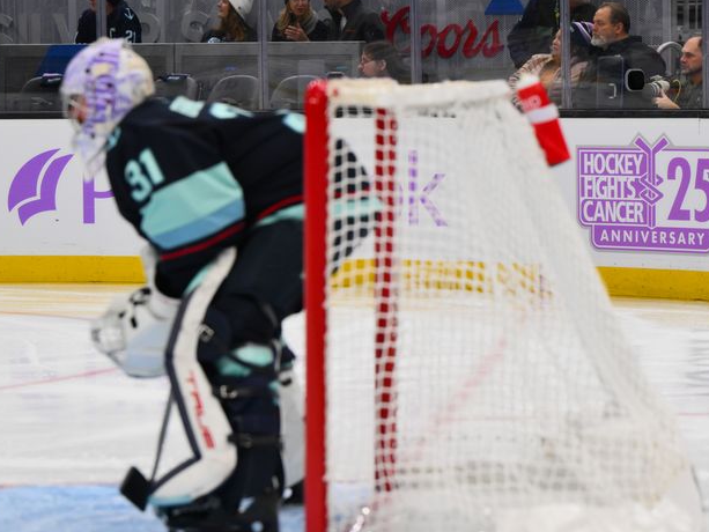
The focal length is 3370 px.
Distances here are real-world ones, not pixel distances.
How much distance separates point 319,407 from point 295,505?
4.27ft

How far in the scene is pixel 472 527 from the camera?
271 inches

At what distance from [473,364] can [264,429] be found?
1.83 feet

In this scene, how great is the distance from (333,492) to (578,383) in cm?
62

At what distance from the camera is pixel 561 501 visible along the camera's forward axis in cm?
699

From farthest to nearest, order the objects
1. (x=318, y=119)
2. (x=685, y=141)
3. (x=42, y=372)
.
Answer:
(x=685, y=141) > (x=42, y=372) > (x=318, y=119)

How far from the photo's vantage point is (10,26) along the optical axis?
19137mm

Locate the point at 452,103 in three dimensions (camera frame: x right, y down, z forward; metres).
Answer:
(0.20, -0.33, 6.78)

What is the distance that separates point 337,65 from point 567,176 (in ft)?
6.57

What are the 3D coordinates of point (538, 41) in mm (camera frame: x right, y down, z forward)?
(949, -1161, 17386)

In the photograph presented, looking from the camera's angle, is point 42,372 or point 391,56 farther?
point 391,56

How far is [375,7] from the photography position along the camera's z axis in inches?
714

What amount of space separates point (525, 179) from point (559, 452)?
1.96ft

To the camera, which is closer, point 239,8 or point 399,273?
point 399,273

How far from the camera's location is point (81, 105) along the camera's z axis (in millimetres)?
7027

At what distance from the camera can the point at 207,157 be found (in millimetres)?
6830

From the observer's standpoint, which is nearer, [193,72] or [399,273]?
[399,273]

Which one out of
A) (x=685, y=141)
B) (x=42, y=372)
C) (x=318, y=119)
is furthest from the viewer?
(x=685, y=141)

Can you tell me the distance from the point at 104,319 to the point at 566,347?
100cm

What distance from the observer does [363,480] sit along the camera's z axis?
709cm

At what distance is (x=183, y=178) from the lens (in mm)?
6737

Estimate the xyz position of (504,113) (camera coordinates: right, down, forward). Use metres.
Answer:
(0.31, -0.32, 7.03)

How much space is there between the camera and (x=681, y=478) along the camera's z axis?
7.64m
